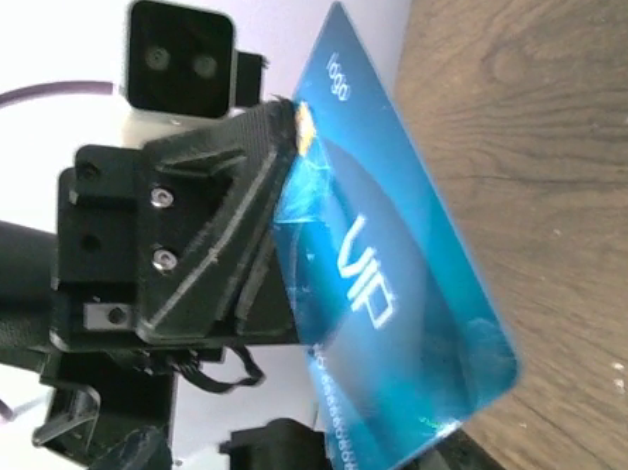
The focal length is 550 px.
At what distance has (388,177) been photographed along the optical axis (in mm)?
95

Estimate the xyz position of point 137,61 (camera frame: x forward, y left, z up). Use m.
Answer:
(0.203, 0.065, 0.064)

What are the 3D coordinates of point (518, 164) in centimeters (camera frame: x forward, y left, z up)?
(39.1, -14.2, 4.8)

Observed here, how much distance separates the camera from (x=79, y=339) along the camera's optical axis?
175 millimetres

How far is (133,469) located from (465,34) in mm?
511

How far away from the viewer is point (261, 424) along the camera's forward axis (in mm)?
742

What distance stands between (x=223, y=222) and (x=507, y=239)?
29.1 cm

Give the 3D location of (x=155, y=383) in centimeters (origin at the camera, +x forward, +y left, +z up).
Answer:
(28.8, 8.5, -8.0)

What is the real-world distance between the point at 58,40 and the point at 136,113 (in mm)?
520

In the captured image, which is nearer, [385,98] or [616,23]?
[385,98]

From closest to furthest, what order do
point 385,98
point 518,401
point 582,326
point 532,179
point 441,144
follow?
point 385,98, point 582,326, point 518,401, point 532,179, point 441,144

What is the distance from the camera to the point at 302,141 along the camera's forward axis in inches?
4.93

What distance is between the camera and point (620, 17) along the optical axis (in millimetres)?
321

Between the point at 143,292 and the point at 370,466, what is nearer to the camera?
the point at 370,466

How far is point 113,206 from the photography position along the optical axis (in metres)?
0.187

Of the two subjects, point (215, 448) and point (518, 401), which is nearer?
point (518, 401)

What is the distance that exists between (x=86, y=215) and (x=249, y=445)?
285 millimetres

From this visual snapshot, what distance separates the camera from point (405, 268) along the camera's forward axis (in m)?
0.088

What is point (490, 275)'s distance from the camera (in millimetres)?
401

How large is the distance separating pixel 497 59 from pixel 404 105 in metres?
0.184

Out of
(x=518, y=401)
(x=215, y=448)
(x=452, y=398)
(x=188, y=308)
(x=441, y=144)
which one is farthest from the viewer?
(x=441, y=144)

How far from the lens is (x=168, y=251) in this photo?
0.170 metres

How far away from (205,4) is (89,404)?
53.3cm
